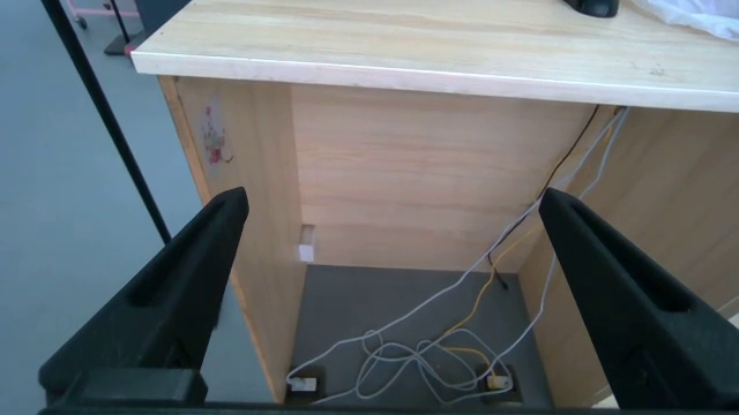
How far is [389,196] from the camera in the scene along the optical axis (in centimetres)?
112.5

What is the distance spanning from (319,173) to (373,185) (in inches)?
6.03

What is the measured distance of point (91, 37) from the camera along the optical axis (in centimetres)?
244.8

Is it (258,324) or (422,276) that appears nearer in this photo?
(258,324)

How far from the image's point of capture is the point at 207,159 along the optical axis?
42.8cm

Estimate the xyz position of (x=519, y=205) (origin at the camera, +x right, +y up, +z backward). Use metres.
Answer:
(0.431, 0.016, -1.149)

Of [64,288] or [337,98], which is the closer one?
[337,98]

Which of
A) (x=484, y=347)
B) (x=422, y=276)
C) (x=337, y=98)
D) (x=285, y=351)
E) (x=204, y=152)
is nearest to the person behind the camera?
(x=204, y=152)

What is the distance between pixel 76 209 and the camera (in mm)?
1473

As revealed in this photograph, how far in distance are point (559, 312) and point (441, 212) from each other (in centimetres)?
43.6

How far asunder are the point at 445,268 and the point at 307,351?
543 millimetres

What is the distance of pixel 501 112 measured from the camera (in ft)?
3.037

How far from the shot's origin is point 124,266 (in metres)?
1.324

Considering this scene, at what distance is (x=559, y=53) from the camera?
1.179 feet

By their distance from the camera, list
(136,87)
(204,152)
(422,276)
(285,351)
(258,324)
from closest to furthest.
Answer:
1. (204,152)
2. (258,324)
3. (285,351)
4. (422,276)
5. (136,87)

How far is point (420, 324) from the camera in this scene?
1.239m

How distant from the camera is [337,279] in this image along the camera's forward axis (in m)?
1.325

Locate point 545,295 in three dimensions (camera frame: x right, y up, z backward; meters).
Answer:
(0.528, -0.258, -1.192)

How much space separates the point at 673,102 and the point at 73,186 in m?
1.888

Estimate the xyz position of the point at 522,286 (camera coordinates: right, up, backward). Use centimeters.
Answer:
(51.5, -25.8, -134.1)

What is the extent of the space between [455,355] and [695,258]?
0.679 meters

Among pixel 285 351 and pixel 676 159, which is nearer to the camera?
pixel 676 159

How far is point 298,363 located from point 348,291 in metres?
0.278
